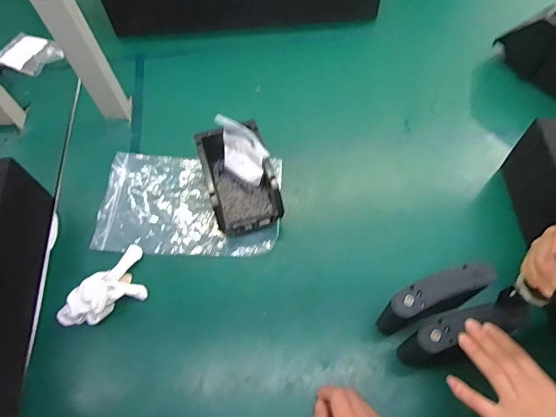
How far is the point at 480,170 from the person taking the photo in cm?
68.0

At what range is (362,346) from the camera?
1.725 ft

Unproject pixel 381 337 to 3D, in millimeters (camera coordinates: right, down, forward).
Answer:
(140, 175, 534)

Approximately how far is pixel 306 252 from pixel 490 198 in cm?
32.3

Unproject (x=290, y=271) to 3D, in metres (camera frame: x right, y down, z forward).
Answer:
(0.018, 0.093, 0.583)

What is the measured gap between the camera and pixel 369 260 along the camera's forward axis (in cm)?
59.5

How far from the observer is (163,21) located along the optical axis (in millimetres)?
825

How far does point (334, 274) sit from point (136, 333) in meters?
0.297

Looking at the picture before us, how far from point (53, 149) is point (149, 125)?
0.571 feet

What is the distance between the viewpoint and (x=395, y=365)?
1.680 feet

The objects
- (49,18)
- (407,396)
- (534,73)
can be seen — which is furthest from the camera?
(534,73)

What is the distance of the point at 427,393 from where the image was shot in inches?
19.72

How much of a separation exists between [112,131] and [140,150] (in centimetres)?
6.8

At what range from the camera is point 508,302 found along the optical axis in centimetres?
43.6

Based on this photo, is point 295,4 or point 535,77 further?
point 295,4

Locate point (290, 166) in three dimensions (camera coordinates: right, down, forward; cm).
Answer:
(2.2, -7.4, 68.4)

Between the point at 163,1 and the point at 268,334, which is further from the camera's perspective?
the point at 163,1

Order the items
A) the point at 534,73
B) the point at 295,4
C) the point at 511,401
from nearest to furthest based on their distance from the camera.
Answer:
the point at 511,401, the point at 534,73, the point at 295,4

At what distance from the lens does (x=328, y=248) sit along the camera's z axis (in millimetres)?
602

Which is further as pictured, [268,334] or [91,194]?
[91,194]

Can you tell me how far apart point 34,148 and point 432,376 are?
75.9 centimetres

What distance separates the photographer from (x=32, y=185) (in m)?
0.605

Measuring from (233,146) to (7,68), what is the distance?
0.598 metres
